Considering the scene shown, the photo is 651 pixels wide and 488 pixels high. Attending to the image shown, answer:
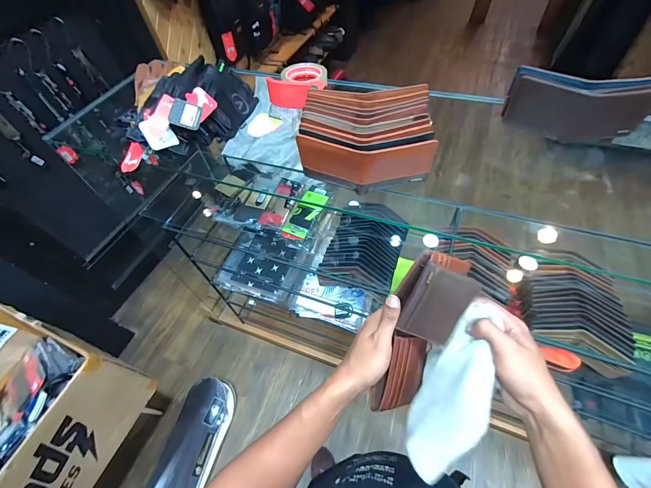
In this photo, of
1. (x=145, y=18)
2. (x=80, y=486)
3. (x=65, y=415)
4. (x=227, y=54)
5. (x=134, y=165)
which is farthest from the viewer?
(x=227, y=54)

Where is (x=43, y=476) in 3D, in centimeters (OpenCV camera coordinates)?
(-69.9, 57.7, 74.2)

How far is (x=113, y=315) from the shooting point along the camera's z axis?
1.573m

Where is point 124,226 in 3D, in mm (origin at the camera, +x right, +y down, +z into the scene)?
(-1002, -88, 1495)

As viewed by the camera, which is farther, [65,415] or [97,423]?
[97,423]

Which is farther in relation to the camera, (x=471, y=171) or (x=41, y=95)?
(x=471, y=171)

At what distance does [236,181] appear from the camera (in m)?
1.030

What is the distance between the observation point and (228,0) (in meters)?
1.541

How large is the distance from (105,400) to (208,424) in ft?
1.931

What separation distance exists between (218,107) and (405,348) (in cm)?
54.9

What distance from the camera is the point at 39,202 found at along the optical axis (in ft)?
3.700

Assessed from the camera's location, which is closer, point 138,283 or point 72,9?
point 72,9

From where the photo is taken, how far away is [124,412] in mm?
923

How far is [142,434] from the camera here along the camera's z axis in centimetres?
132.7

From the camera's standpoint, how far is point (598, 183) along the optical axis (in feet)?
5.764

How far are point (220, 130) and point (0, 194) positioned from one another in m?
0.988

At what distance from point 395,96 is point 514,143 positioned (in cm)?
211.5

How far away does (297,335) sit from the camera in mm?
1448

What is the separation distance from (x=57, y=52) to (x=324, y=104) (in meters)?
1.216

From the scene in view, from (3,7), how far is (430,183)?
2.048m

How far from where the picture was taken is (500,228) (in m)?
1.739

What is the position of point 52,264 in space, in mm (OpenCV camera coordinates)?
(-1122, 83, 1228)

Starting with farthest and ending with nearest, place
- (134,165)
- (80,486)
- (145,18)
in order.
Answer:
(145,18)
(80,486)
(134,165)
